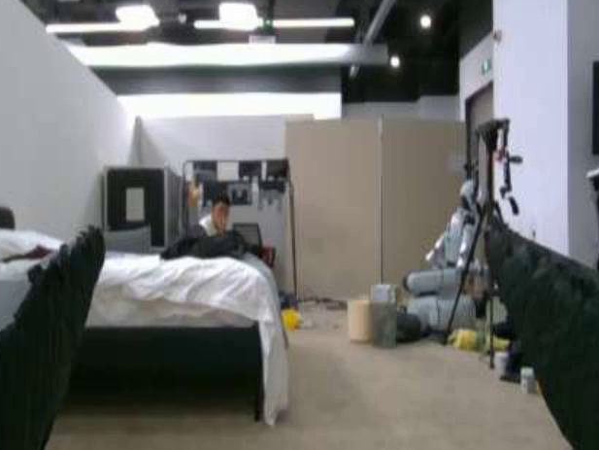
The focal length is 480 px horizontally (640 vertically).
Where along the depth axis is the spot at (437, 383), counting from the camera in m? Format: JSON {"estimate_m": 2.79}
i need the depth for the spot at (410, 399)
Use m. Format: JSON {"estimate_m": 2.47}
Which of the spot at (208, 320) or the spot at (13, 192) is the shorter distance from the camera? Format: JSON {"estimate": "spot at (208, 320)"}
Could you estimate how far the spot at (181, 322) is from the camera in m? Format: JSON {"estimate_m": 2.15}
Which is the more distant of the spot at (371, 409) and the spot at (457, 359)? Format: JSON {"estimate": "spot at (457, 359)"}
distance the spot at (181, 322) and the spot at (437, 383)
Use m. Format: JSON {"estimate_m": 1.52}
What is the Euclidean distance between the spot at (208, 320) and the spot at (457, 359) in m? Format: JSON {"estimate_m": 1.93}
